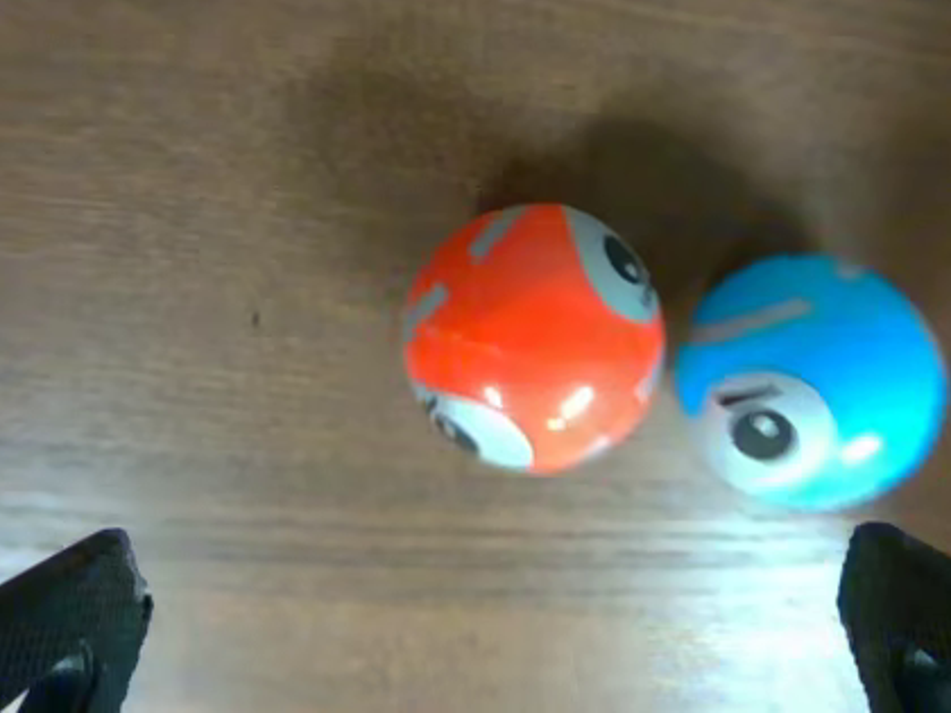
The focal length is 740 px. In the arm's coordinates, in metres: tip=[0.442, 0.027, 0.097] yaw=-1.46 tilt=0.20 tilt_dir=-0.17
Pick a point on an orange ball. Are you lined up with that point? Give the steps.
Orange ball: pixel (533, 340)
Spot straight below the gripper: (481, 405)
Gap right in the picture ≈ 0.010 m
Gap up in the picture ≈ 0.014 m
Picture right, in the arm's axes = (cos(yaw), sin(yaw)) = (cos(-1.46), sin(-1.46)) = (0.111, -0.994)
Picture up, in the arm's axes = (-sin(yaw), cos(yaw)) = (0.994, 0.111)
Move = gap right × picture right + gap up × picture up = 0.010 × (0.111, -0.994) + 0.014 × (0.994, 0.111) = (0.015, -0.008) m
Target = tip + move = (0.442, 0.027) + (0.015, -0.008) = (0.457, 0.019) m
Distance to move = √(0.015² + (-0.008)²) = 0.017 m
Lined up (within 0.02 m)? 0.017 < 0.02, so yes
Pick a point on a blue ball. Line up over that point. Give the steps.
Blue ball: pixel (814, 379)
Spot straight below the gripper: (481, 405)
Gap right in the picture ≈ 0.068 m
Gap up in the picture ≈ 0.005 m
Picture right, in the arm's axes = (cos(yaw), sin(yaw)) = (cos(-1.46), sin(-1.46)) = (0.111, -0.994)
Picture up, in the arm's axes = (-sin(yaw), cos(yaw)) = (0.994, 0.111)
Move = gap right × picture right + gap up × picture up = 0.068 × (0.111, -0.994) + 0.005 × (0.994, 0.111) = (0.013, -0.067) m
Target = tip + move = (0.442, 0.027) + (0.013, -0.067) = (0.455, -0.040) m
Distance to move = √(0.013² + (-0.067)²) = 0.068 m
Already lined up (within 0.02 m)? 0.068 ≥ 0.02, so no
